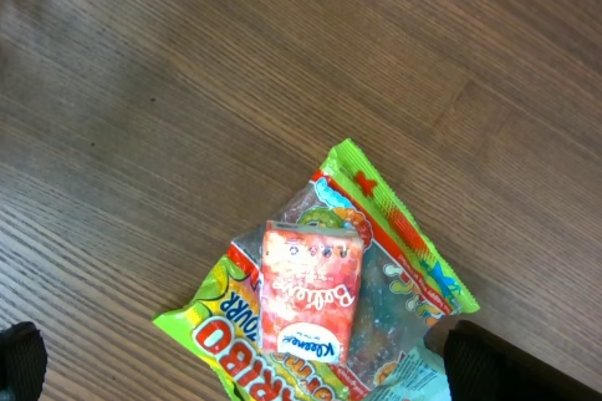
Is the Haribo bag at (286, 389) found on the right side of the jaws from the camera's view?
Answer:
Yes.
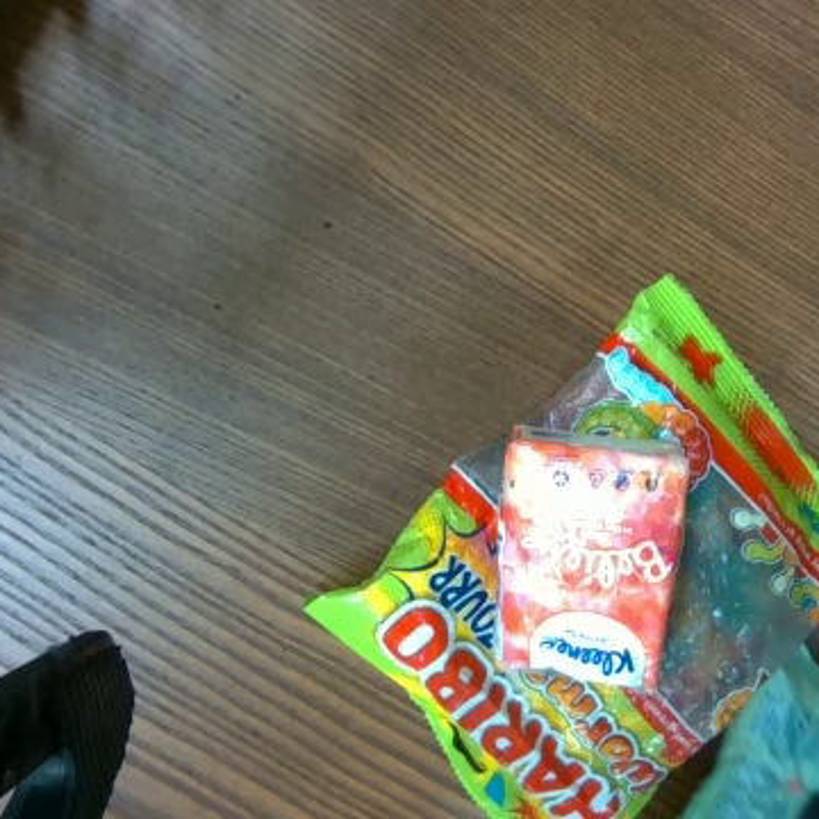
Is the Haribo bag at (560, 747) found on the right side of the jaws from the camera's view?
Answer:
Yes.
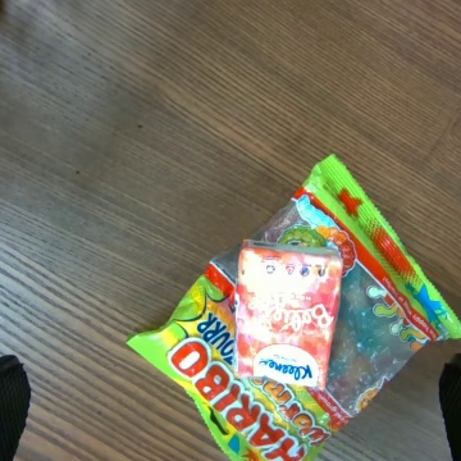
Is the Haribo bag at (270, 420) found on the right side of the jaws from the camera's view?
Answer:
Yes.
